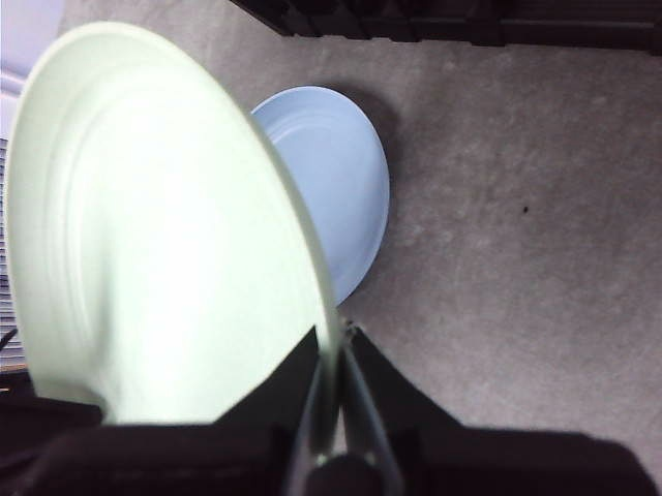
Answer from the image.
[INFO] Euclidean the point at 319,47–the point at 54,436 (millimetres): 355
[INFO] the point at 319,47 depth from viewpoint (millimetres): 421
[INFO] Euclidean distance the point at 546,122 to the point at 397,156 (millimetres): 108
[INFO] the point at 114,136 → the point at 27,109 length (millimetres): 40
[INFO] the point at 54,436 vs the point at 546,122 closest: point at 54,436
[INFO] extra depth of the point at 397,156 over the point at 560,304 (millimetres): 76
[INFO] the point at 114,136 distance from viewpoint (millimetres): 189
